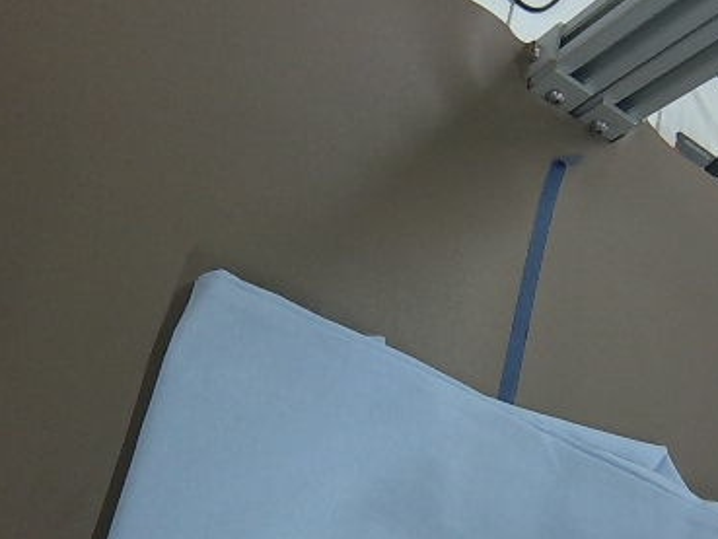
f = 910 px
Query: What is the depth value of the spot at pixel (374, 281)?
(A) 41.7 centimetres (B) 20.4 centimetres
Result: A
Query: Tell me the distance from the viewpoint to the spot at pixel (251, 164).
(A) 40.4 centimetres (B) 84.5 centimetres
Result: A
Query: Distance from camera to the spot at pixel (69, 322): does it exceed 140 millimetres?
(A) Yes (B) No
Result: A
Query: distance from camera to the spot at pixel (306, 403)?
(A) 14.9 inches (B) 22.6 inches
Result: A
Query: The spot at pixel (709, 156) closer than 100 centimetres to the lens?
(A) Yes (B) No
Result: A
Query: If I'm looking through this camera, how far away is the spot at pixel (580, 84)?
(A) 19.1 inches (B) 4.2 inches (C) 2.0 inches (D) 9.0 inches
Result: A
